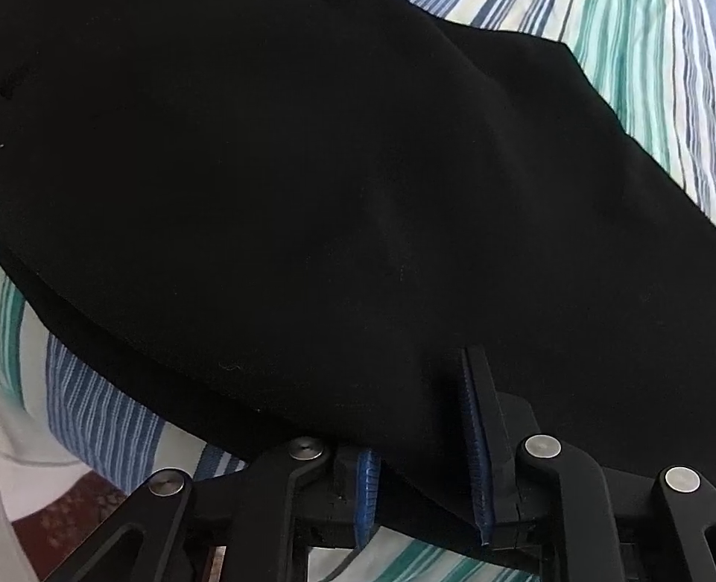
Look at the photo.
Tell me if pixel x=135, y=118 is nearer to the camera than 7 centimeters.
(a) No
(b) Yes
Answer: a
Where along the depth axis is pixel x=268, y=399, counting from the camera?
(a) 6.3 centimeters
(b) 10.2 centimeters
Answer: b
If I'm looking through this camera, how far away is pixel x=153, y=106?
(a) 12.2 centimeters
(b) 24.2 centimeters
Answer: a
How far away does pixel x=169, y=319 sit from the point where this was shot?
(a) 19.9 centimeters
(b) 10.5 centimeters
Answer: b
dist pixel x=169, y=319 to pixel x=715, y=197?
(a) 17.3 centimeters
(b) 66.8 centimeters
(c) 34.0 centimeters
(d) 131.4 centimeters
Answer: c
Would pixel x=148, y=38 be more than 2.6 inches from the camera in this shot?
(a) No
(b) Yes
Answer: b
